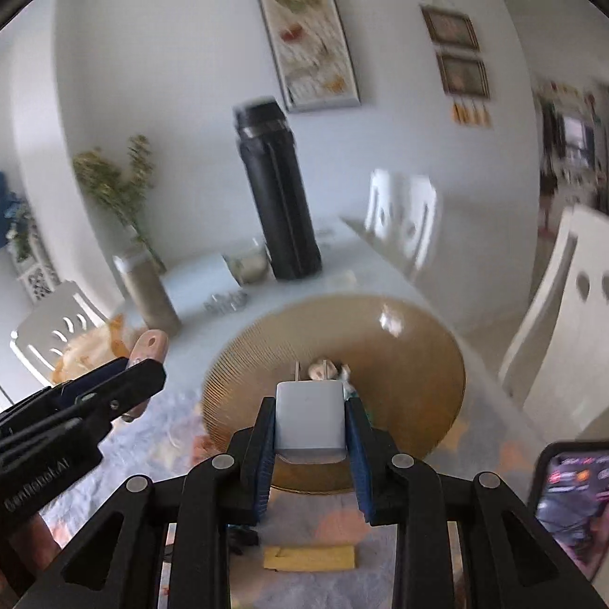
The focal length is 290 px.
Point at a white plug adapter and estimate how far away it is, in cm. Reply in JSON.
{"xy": [310, 415], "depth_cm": 10.7}
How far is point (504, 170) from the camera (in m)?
0.935
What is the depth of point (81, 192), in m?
0.618
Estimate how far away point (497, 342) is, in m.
1.350
